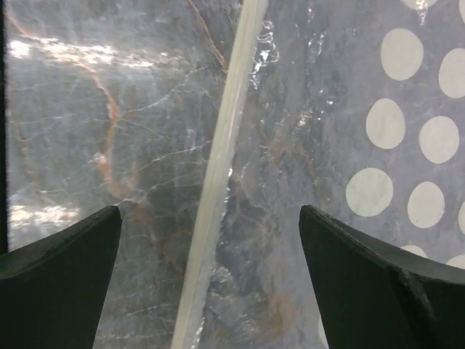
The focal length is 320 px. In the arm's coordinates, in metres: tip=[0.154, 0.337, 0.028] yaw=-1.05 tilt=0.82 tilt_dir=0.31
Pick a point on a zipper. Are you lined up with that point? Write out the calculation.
Zipper: pixel (222, 167)
Spot straight below the gripper: (201, 203)
Offset right in the image: about 0.011 m
Offset up in the image: about 0.020 m
Image right, in the arm's axes = (cos(yaw), sin(yaw)) = (cos(-1.05), sin(-1.05)) = (0.498, -0.867)
Image up, in the arm's axes = (-sin(yaw), cos(yaw)) = (0.867, 0.498)
Move = offset right * image right + offset up * image up = 0.011 * (0.498, -0.867) + 0.020 * (0.867, 0.498) = (0.023, 0.000) m
Goal = tip + move = (0.154, 0.337) + (0.023, 0.000) = (0.177, 0.337) m
Distance to move = sqrt(0.023^2 + 0.000^2) = 0.023 m
Lined up (within 0.02 m)? 0.023 >= 0.02, so no
